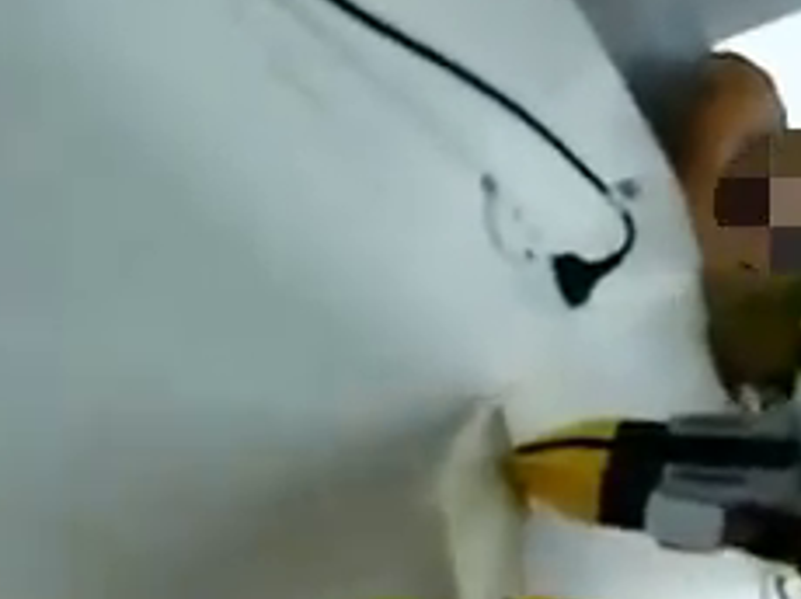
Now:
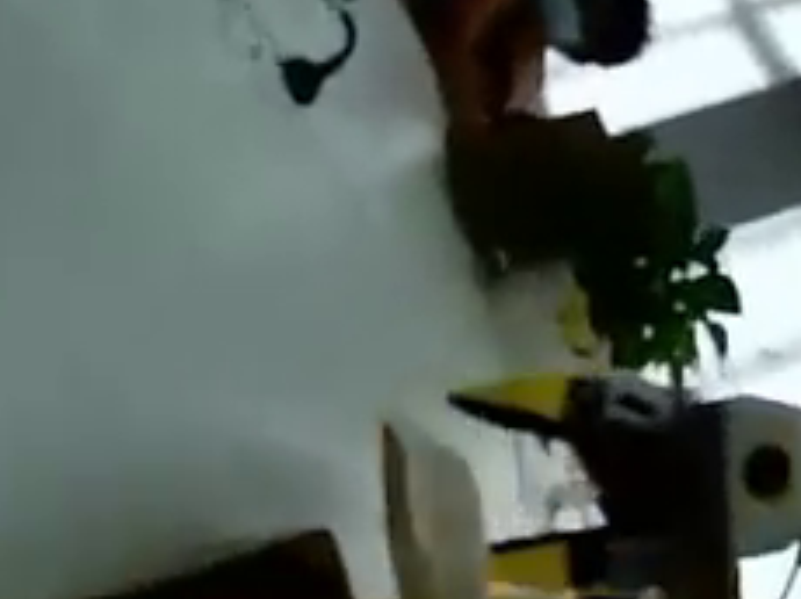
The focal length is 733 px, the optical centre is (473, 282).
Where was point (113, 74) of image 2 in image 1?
[405, 224]
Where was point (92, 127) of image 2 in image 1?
[388, 282]
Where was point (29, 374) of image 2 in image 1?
[330, 550]
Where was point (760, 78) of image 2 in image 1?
out of view
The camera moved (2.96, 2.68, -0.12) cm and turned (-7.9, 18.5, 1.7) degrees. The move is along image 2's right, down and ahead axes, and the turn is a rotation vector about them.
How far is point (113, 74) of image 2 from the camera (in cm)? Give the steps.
In image 1: (405, 224)
Lens distortion: too large to triangulate
Depth ≈ 28.6 cm
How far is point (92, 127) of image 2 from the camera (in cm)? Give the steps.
In image 1: (388, 282)
Lens distortion: too large to triangulate
Depth ≈ 26.2 cm
